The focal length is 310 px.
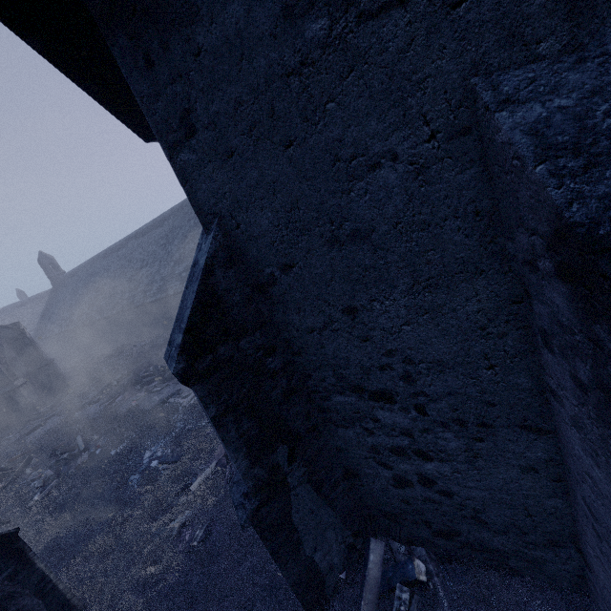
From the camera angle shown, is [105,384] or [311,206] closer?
[311,206]

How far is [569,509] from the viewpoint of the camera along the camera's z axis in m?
2.74

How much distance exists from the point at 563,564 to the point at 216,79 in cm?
551

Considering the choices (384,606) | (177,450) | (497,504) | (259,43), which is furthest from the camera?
(177,450)

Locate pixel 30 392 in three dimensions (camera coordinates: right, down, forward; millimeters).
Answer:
(-15383, 4879, 17062)

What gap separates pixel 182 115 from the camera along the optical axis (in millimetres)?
2641

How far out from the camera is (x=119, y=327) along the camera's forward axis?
28281 millimetres

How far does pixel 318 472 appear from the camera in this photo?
375 centimetres

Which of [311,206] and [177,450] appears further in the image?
[177,450]

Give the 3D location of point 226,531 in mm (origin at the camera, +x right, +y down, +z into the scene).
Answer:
(-1427, 4091, 5535)

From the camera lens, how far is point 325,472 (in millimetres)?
3809

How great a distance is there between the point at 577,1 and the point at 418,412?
9.65 feet

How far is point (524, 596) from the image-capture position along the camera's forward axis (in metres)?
3.33

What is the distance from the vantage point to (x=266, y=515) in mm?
3400

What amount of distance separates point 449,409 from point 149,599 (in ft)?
18.8

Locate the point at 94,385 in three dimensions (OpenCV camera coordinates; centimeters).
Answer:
(-1196, 451, 1728)

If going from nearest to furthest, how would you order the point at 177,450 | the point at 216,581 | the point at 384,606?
the point at 384,606 → the point at 216,581 → the point at 177,450

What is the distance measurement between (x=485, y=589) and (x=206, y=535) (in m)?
4.74

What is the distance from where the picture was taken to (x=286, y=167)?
244cm

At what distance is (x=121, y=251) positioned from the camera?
1261 inches

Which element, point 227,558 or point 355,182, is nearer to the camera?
point 355,182

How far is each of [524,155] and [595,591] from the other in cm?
407

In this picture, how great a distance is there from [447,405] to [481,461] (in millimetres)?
711
